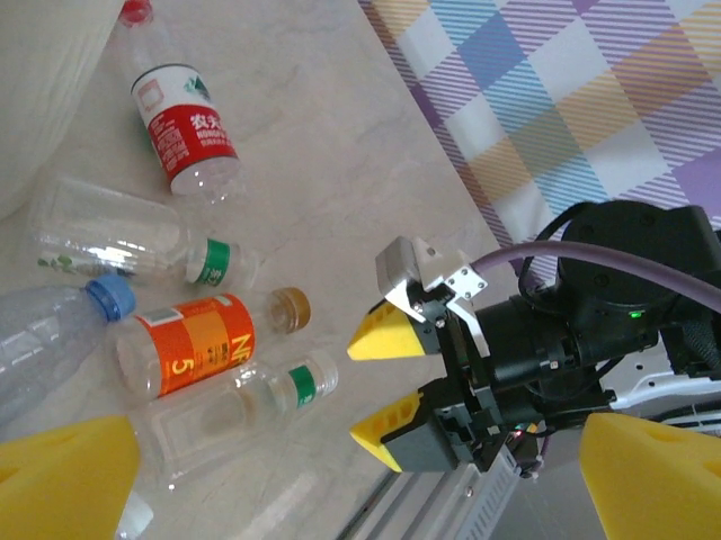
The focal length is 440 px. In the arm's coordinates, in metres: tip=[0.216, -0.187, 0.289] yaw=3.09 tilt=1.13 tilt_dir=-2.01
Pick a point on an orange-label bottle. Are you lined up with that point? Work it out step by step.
Orange-label bottle: pixel (186, 350)
Where the gripper would land, going straight down: (86, 500)
Error right in the image ≈ 0.025 m
Error up in the image ≈ 0.086 m
Image right, in the arm's axes = (cos(yaw), sin(yaw)) = (cos(3.09), sin(3.09)) = (-0.999, 0.052)
Image up, in the arm's axes = (-sin(yaw), cos(yaw)) = (-0.052, -0.999)
Move = error right × image right + error up × image up = 0.025 × (-0.999, 0.052) + 0.086 × (-0.052, -0.999) = (-0.029, -0.085) m
Target = tip + move = (0.216, -0.187) + (-0.029, -0.085) = (0.187, -0.272) m
Distance to move = √((-0.029)² + (-0.085)²) = 0.090 m
Lined up (within 0.02 m)? 0.090 ≥ 0.02, so no
